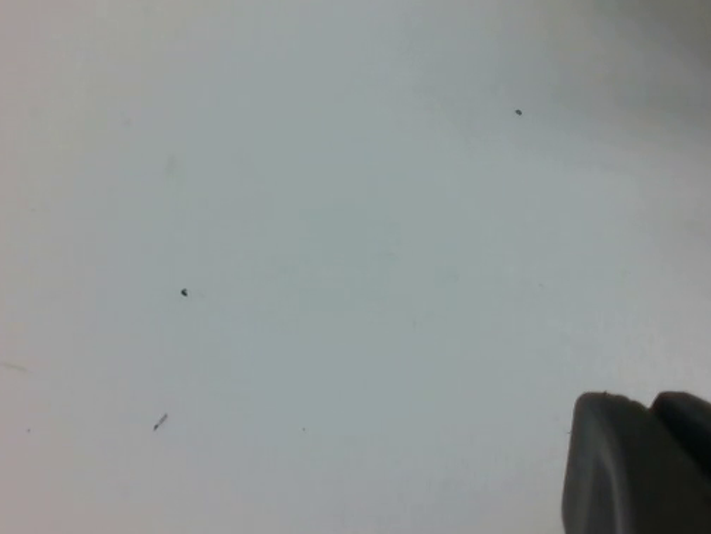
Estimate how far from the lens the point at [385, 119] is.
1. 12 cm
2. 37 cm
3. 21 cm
2
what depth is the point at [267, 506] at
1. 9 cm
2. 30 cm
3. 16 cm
2
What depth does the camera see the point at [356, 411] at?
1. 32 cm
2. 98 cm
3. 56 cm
1
